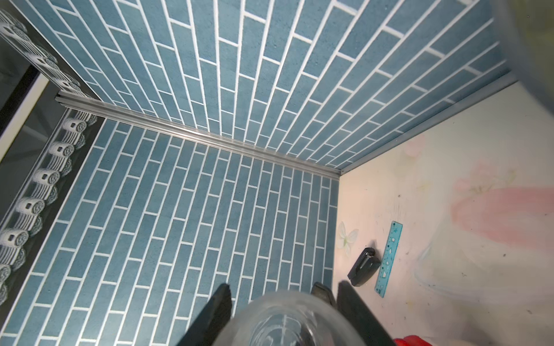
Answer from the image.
Next, the distance between the surface at <124, 47> and the surface at <385, 92>. A rough figure will do.
approx. 54 centimetres
Work out how far the surface at <469, 81> is from the camera's viewpoint. A rough figure will do.
approx. 36 centimetres
Let me know the depth of the surface at <366, 73>. A rough figure will do.
approx. 37 centimetres
Which of the surface at <125, 253> and the surface at <385, 92> is the camera farther from?
the surface at <125, 253>
In this picture, how far from the camera is the surface at <74, 289>? A rough figure will do.
approx. 51 centimetres
Less than 100 centimetres from the camera: is that where the surface at <124, 47> is? (Y/N)
Y
